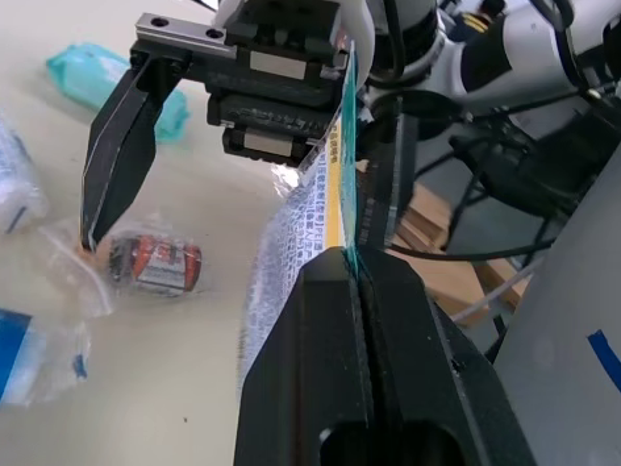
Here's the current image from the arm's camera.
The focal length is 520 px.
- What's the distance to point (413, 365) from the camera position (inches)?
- 2.5 inches
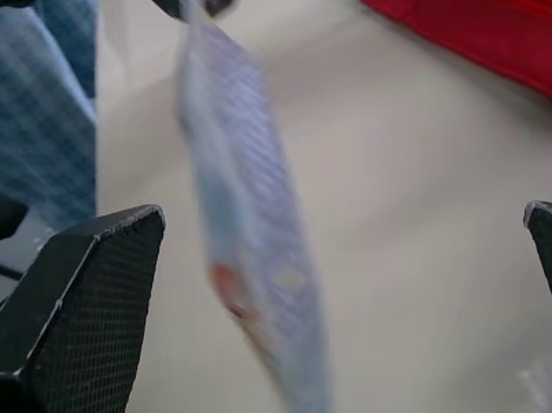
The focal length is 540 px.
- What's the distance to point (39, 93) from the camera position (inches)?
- 27.5 inches
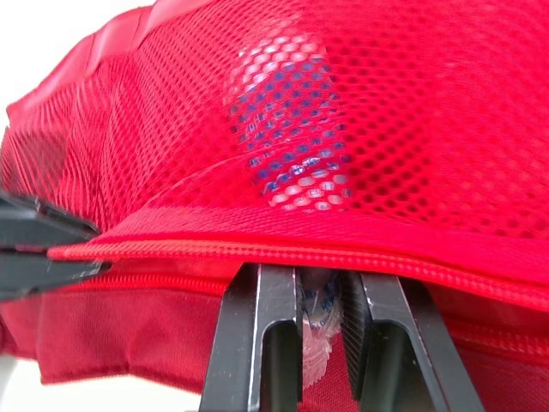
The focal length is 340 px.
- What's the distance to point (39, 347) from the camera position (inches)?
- 5.9 inches
